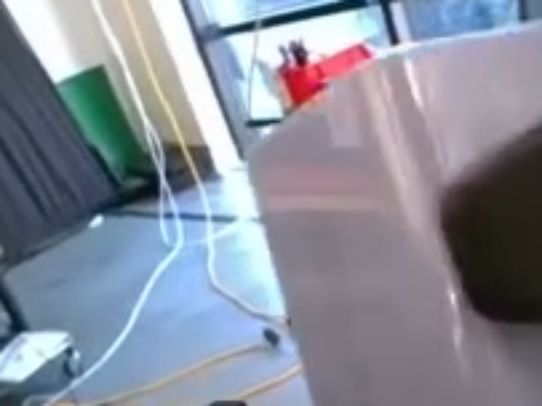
- depth at the spot at [25, 361] (m): 3.50
- the spot at [308, 6] camera depth (m): 5.03
- farther-by the spot at [54, 158] vs the spot at [519, 92] (m): 5.10
- d(the spot at [279, 361], the spot at [308, 6]) (m): 2.58
